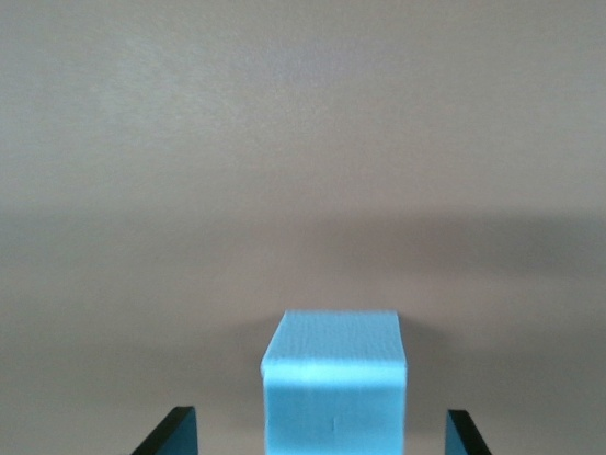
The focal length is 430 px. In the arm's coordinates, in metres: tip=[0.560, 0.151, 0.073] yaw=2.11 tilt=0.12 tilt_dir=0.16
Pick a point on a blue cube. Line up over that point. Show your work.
Blue cube: pixel (334, 417)
Spot straight below the gripper: (325, 419)
Gap right in the picture ≈ 0.004 m
Gap up in the picture ≈ 0.001 m
Picture right, in the arm's axes = (cos(yaw), sin(yaw)) = (cos(2.11), sin(2.11)) = (-0.513, 0.858)
Picture up, in the arm's axes = (-sin(yaw), cos(yaw)) = (-0.858, -0.513)
Move = gap right * picture right + gap up * picture up = 0.004 * (-0.513, 0.858) + 0.001 * (-0.858, -0.513) = (-0.003, 0.003) m
Target = tip + move = (0.560, 0.151) + (-0.003, 0.003) = (0.557, 0.154) m
Length of the move = sqrt((-0.003)^2 + 0.003^2) = 0.004 m
Lined up to begin with (within 0.02 m)? 0.004 < 0.02, so yes
